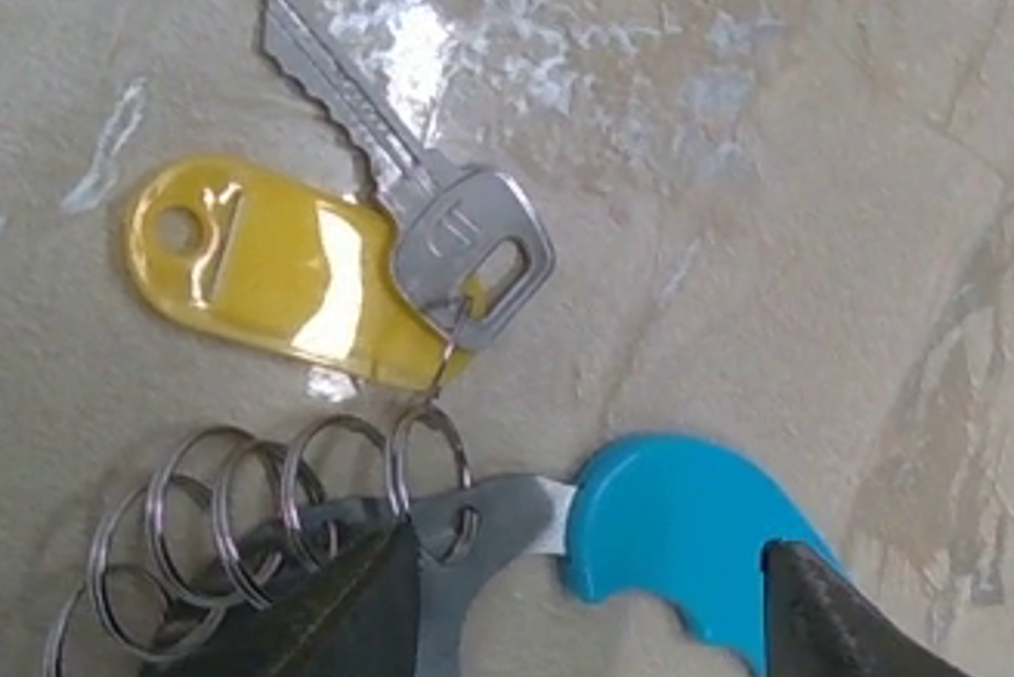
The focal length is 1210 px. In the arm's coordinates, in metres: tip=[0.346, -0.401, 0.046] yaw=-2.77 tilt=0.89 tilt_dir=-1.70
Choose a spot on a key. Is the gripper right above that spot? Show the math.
Key: at (459, 217)
Where the gripper would land: (481, 508)
Offset right in the picture ≈ -0.004 m
Offset up in the picture ≈ 0.042 m
Picture right, in the arm's axes = (cos(yaw), sin(yaw)) = (cos(-2.77), sin(-2.77)) = (-0.932, -0.363)
Picture up, in the arm's axes = (-sin(yaw), cos(yaw)) = (0.363, -0.932)
Move = offset right × picture right + offset up × picture up = -0.004 × (-0.932, -0.363) + 0.042 × (0.363, -0.932) = (0.019, -0.038) m
Goal = tip + move = (0.346, -0.401) + (0.019, -0.038) = (0.365, -0.439) m
Length of the move = √(0.019² + (-0.038)²) = 0.042 m
Lined up (within 0.02 m)? 0.042 ≥ 0.02, so no
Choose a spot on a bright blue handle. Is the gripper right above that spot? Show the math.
Bright blue handle: at (678, 517)
Where the gripper would land: (481, 508)
Offset right in the picture ≈ 0.032 m
Offset up in the picture ≈ -0.005 m
Picture right, in the arm's axes = (cos(yaw), sin(yaw)) = (cos(-2.77), sin(-2.77)) = (-0.932, -0.363)
Picture up, in the arm's axes = (-sin(yaw), cos(yaw)) = (0.363, -0.932)
Move = offset right × picture right + offset up × picture up = 0.032 × (-0.932, -0.363) + (-0.005) × (0.363, -0.932) = (-0.032, -0.007) m
Goal = tip + move = (0.346, -0.401) + (-0.032, -0.007) = (0.314, -0.408) m
Length of the move = √((-0.032)² + (-0.007)²) = 0.033 m
Lined up (within 0.02 m)? 0.033 ≥ 0.02, so no
